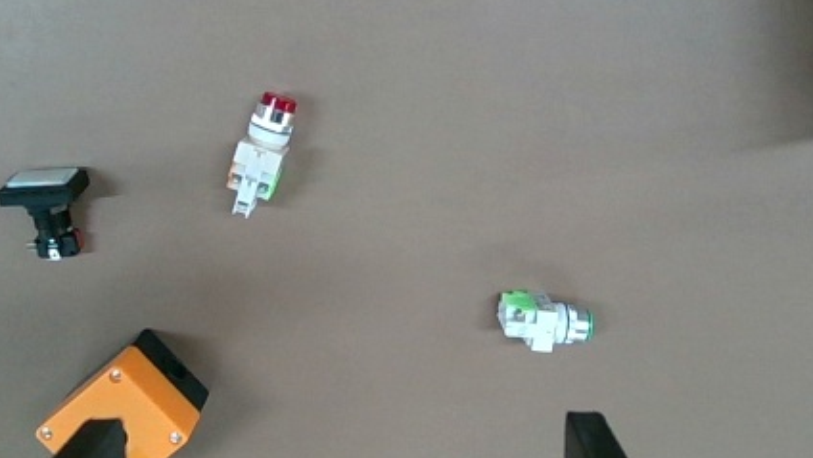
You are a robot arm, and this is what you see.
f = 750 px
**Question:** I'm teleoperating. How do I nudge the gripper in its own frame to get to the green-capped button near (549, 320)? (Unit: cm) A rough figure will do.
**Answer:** 11 cm to the right, 8 cm down, 34 cm forward.

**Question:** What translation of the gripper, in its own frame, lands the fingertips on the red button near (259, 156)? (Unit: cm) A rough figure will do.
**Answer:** 8 cm to the left, 3 cm up, 33 cm forward.

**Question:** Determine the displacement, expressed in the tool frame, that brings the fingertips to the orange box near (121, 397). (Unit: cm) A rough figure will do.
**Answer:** 17 cm to the left, 13 cm down, 31 cm forward.

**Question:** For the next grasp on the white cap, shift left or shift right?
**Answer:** Left.

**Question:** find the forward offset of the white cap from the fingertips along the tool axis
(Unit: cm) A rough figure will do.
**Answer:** Around 33 cm.

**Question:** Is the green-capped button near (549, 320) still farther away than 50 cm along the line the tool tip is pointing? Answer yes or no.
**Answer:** No.

